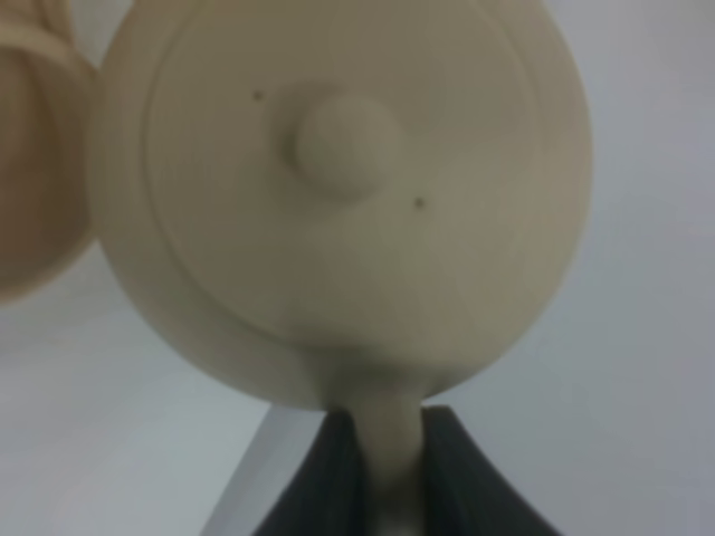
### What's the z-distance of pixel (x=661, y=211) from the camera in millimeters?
307 mm

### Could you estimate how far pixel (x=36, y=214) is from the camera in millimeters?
153 mm

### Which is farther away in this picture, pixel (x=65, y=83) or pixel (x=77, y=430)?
Pixel (x=77, y=430)

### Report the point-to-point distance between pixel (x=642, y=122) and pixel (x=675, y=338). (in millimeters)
99 mm

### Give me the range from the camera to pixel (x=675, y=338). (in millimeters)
302 mm

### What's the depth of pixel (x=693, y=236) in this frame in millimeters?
302 mm

